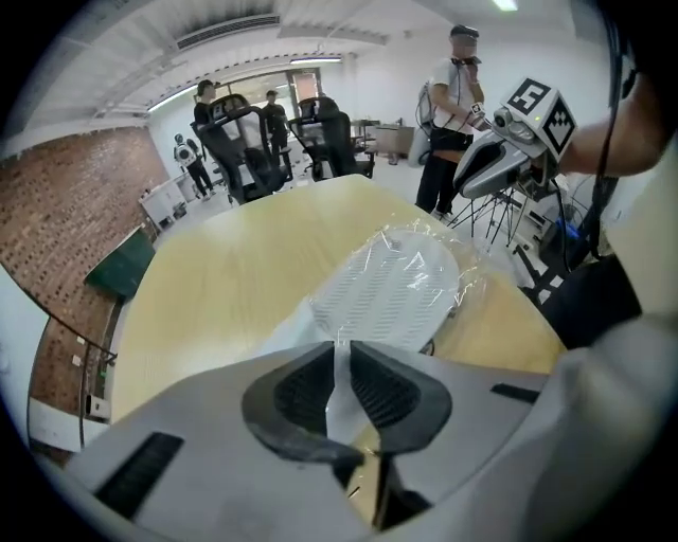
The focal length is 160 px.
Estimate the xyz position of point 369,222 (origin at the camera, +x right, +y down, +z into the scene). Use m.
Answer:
(0.046, -0.072, 0.257)

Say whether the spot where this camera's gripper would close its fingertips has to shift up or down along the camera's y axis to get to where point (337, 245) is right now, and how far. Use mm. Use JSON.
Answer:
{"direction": "up", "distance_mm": 84}

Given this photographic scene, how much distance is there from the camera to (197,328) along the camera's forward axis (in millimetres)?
149

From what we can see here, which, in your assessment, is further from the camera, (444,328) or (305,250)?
(305,250)

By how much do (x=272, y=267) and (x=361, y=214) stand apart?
0.574ft

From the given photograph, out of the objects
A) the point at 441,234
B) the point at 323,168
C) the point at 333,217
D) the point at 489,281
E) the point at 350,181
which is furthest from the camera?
the point at 323,168

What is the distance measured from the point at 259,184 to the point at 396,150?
3.223 m

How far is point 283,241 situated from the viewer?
0.792ft

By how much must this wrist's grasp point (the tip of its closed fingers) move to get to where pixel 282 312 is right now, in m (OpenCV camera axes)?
(-0.070, -0.004, 0.051)

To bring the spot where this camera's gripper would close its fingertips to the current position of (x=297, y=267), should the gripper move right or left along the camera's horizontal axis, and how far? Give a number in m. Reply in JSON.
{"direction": "left", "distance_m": 0.065}

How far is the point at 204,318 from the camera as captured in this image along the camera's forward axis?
158 millimetres

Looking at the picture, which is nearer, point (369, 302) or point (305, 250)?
point (369, 302)

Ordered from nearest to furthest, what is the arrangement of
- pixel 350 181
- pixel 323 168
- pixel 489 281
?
pixel 489 281 < pixel 350 181 < pixel 323 168

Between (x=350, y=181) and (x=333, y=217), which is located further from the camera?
(x=350, y=181)

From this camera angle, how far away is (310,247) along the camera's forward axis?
0.744ft

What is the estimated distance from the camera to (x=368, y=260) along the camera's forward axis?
0.190 metres

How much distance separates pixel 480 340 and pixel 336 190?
0.380m

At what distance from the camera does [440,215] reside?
5.174 feet

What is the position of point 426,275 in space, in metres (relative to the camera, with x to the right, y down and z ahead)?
(0.084, 0.009, 0.147)

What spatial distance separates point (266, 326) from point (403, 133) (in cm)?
408.8

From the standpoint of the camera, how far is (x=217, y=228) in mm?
301

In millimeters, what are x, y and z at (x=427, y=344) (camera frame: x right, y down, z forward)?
(75, 68, 121)

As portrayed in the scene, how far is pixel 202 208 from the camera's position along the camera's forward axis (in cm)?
252.2

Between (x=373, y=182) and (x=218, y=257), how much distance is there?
1.255 ft

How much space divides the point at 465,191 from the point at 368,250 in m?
0.159

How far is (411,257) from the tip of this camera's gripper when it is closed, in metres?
0.102

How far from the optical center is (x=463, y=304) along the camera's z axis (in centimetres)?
14.8
